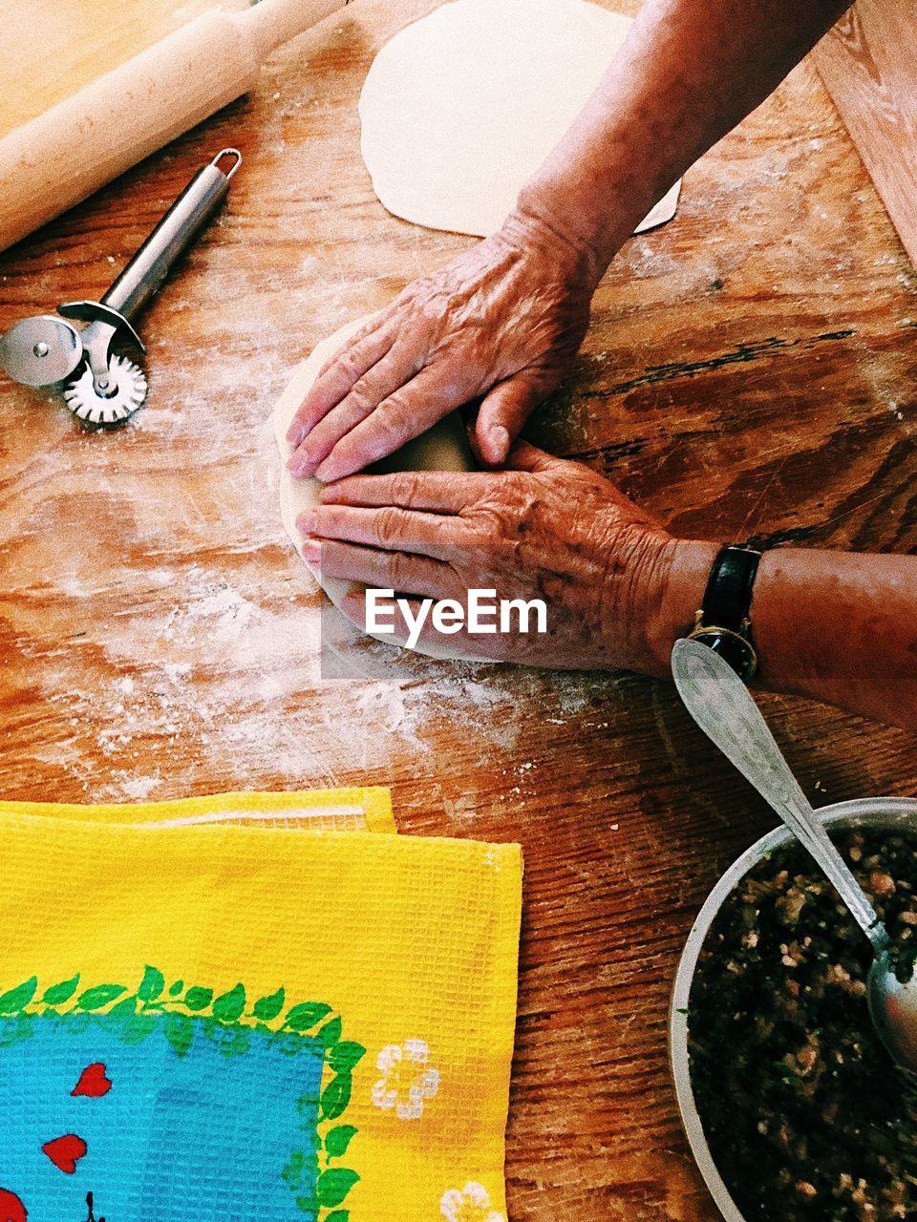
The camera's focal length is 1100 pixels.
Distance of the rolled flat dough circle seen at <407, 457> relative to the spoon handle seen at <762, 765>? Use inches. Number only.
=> 8.5
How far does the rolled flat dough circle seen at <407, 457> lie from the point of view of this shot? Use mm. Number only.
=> 518
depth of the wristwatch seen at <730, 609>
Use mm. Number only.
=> 456
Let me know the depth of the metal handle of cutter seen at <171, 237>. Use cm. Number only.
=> 53.8
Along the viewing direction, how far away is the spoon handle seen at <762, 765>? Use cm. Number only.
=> 42.3
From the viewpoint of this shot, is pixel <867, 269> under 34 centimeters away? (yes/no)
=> no
